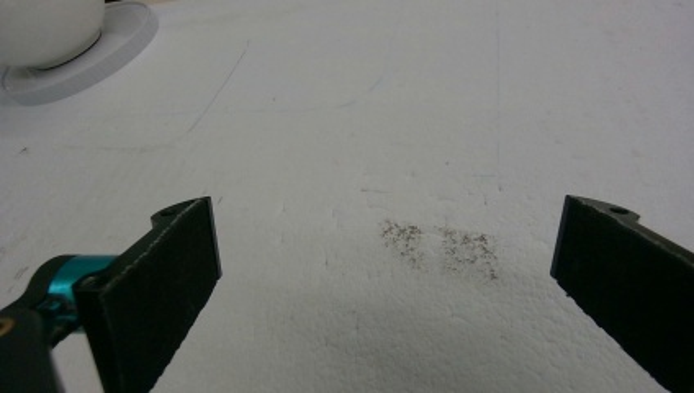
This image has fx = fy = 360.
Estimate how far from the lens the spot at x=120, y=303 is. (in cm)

Its depth is about 6.0cm.

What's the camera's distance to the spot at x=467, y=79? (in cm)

Its depth is about 21.4cm.

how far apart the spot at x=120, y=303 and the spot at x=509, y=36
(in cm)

Roughly 25.3cm.

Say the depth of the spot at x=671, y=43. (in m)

The spot at x=671, y=43 sits about 0.192m away.

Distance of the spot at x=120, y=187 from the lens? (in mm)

Roughly 234mm from the viewpoint.

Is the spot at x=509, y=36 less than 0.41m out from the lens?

yes

